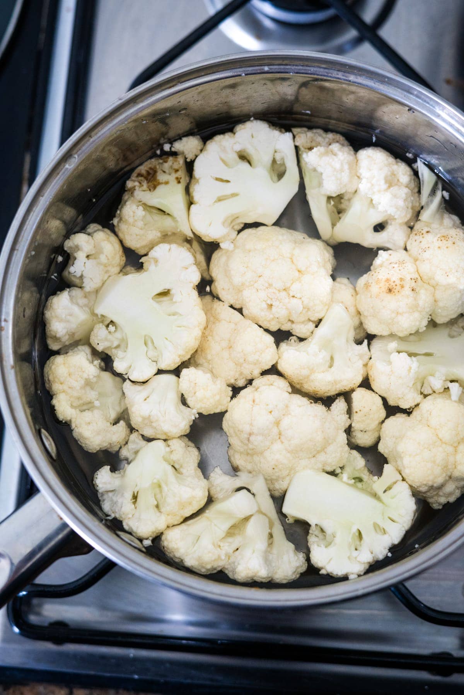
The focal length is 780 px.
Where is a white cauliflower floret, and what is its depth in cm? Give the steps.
Pixel: (150, 313)
Edges: (121, 373), (183, 248)
Apparent span = √((183 − 121)² + (373 − 248)²) = 140 px
Actual span ≈ 5.8 cm
Depth = focal length × actual span / apparent span = 780 × 5.8 / 140 = 32.3 cm
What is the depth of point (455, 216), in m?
0.34
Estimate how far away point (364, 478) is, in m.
0.33
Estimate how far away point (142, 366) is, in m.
0.32
